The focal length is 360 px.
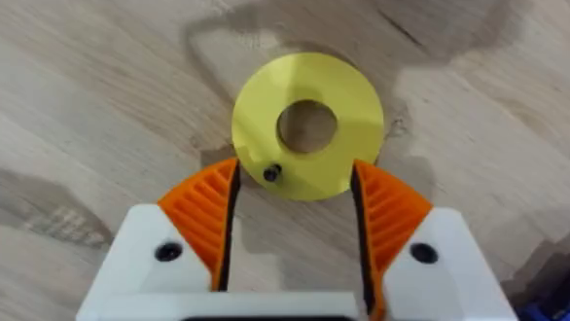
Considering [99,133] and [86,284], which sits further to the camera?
[86,284]

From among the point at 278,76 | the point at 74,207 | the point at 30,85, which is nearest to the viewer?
the point at 278,76

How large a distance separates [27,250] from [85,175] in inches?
3.06

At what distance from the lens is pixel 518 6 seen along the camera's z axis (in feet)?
0.658

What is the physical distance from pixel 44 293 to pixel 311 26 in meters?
0.272

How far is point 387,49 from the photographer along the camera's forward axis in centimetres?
20.9

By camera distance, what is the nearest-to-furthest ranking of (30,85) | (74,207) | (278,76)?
(278,76)
(30,85)
(74,207)

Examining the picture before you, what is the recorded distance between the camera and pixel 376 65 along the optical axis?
21.2cm

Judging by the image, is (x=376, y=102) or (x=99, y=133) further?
(x=99, y=133)

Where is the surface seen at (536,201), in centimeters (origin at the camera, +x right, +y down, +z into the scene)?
(16.7, 2.7, 23.5)

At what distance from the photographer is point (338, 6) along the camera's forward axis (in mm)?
203

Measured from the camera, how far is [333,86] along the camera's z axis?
20.1 centimetres

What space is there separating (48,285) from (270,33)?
0.803 feet

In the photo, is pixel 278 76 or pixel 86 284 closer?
pixel 278 76

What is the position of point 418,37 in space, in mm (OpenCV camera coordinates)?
(78, -72, 207)

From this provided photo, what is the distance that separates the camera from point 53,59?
0.712ft

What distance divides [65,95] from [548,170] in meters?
0.311

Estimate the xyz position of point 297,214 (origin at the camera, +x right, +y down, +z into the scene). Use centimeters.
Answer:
(0.8, 3.7, 24.3)

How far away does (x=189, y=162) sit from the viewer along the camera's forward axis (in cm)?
23.4

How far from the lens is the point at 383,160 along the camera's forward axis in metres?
0.230

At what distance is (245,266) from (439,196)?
0.466 feet

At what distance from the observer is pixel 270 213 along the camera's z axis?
24.3 centimetres

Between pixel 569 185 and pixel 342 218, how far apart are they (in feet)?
0.487
